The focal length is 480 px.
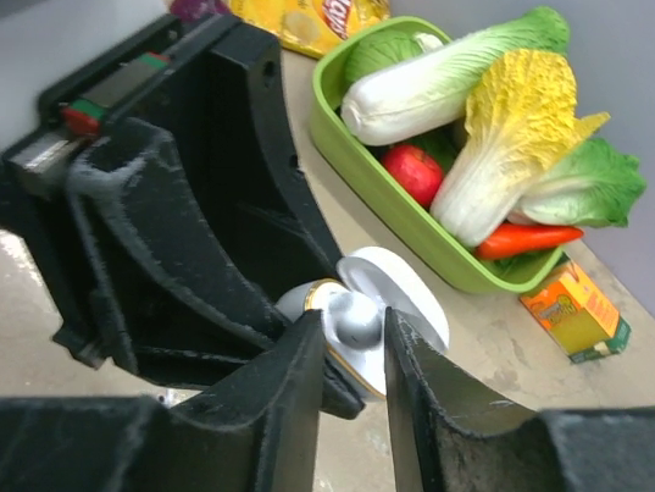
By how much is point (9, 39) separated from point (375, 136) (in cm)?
41.0

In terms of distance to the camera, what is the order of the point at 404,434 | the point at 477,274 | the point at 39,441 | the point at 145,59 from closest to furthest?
the point at 39,441
the point at 404,434
the point at 145,59
the point at 477,274

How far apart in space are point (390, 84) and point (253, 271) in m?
0.345

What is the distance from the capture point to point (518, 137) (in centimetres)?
46.0

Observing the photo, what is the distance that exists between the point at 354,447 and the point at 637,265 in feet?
1.726

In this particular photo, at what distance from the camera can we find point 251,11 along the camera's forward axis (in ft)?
1.985

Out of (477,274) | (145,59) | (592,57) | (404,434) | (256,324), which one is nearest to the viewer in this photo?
(404,434)

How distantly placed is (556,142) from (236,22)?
0.412m

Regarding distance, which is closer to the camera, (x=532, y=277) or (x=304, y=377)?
(x=304, y=377)

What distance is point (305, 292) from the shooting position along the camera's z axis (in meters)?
0.158

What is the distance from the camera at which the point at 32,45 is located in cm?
9.9

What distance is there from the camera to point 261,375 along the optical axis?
0.298ft

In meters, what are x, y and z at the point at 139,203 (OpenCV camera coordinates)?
(-0.039, -0.009, 0.103)

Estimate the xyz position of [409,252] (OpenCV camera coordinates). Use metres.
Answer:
(0.098, 0.008, 0.570)

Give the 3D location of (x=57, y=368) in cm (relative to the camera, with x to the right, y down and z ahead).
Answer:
(-20.9, 9.5, 38.0)

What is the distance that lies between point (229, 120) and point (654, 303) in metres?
0.783

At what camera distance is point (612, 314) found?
1.847 ft

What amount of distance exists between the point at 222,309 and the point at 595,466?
0.111 metres

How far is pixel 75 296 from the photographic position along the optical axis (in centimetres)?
13.8

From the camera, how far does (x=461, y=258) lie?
0.501 meters

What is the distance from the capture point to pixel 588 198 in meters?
0.534

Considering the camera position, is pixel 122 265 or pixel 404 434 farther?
pixel 122 265

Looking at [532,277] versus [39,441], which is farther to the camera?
[532,277]
